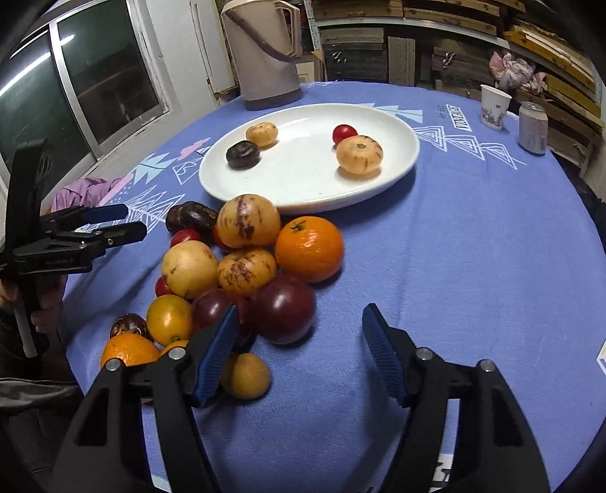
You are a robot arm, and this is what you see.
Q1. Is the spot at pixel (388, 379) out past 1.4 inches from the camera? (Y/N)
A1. Y

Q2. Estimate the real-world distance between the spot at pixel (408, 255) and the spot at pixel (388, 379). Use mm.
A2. 116 millimeters

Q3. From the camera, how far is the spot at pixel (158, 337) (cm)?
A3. 12.2 centimeters

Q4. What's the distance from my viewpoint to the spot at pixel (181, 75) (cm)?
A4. 102.9 centimeters

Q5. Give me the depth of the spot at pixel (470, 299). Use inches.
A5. 5.0 inches

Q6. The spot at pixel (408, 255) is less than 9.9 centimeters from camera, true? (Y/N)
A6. N

